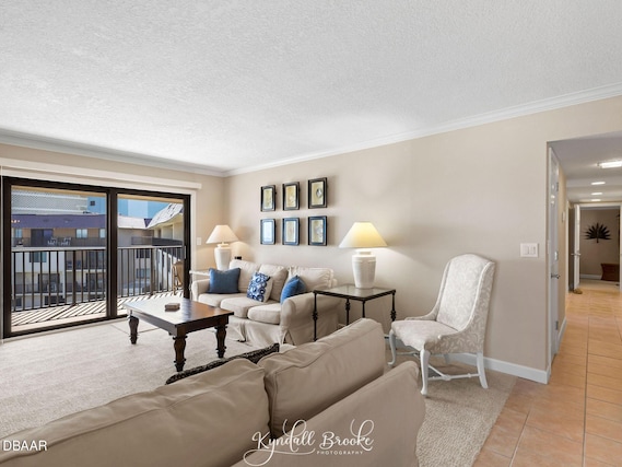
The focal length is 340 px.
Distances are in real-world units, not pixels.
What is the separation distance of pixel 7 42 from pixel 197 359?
294cm

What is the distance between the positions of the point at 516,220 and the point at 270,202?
11.0 feet

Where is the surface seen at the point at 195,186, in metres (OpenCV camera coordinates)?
(-1.99, -0.81, 5.74)

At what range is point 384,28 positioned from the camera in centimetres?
194

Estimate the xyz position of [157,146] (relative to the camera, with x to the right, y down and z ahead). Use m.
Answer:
(-2.00, -1.14, 4.37)

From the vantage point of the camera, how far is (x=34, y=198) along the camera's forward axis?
4538 mm

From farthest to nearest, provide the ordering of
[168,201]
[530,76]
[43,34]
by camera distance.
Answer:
[168,201] → [530,76] → [43,34]

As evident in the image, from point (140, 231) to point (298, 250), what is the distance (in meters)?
3.19

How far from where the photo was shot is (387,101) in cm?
295

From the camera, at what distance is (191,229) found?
229 inches

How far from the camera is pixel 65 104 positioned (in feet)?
9.78

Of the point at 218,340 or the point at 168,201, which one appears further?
the point at 168,201

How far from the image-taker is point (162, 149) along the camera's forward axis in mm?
4533

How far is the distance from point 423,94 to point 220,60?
5.40ft

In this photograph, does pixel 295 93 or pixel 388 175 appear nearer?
pixel 295 93

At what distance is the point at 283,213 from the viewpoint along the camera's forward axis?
16.9 ft

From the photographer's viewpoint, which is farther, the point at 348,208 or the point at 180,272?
the point at 180,272

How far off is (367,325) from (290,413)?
0.58 m

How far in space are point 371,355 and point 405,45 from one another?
1855 mm

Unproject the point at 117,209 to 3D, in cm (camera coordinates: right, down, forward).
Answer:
(-288, -36, 496)

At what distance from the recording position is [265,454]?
0.82 meters

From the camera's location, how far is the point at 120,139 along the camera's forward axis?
4.07 m

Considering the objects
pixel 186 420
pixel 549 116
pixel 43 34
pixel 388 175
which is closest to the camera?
pixel 186 420
